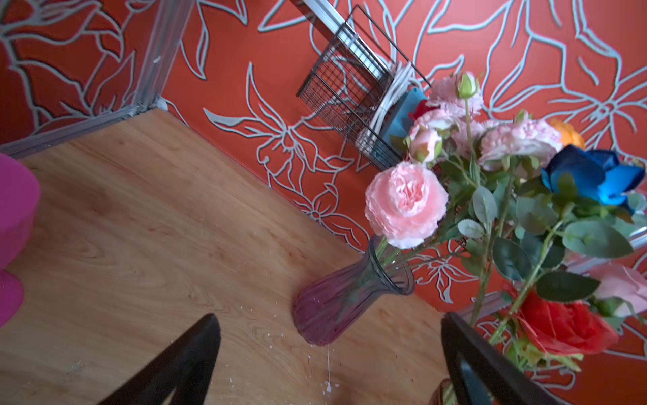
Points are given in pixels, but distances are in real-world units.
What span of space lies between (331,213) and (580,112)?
0.621 meters

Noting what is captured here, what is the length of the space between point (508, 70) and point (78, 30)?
2.495ft

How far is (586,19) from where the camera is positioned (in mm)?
418

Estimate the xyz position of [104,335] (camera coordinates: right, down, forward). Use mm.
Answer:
(-263, 153, 264)

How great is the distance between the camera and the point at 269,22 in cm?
46.5

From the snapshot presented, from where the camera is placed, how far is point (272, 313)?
0.417 metres

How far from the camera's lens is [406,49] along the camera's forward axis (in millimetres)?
467

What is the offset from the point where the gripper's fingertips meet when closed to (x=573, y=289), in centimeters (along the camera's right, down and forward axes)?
(21.1, 2.5, 10.1)

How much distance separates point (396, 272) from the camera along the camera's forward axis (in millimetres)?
381

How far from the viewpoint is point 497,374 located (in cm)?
6.4

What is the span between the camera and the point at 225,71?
519 millimetres

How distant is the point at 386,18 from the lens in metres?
0.445

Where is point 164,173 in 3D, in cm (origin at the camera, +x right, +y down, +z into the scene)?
(-32.2, -3.8, 44.2)

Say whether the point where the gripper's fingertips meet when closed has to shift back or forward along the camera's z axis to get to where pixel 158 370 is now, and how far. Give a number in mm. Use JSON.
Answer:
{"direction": "back", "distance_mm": 30}

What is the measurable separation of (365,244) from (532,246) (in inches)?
21.25

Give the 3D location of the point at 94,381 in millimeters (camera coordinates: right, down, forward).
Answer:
(-249, 185, 241)

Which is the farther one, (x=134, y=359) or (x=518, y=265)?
(x=134, y=359)

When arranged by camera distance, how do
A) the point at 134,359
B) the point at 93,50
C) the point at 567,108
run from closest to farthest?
the point at 134,359 → the point at 93,50 → the point at 567,108

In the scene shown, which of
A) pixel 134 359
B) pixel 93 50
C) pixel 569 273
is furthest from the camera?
pixel 93 50

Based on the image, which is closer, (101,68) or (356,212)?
(101,68)

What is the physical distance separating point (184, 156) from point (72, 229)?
234 millimetres

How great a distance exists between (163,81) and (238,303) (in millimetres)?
506

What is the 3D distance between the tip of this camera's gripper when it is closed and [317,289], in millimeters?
342

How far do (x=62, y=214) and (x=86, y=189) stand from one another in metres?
0.048

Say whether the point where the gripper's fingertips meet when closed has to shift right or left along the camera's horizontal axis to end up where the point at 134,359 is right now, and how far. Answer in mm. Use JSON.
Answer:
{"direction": "left", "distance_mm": 230}

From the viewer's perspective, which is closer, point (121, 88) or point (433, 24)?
point (433, 24)

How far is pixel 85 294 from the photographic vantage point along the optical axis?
10.80 inches
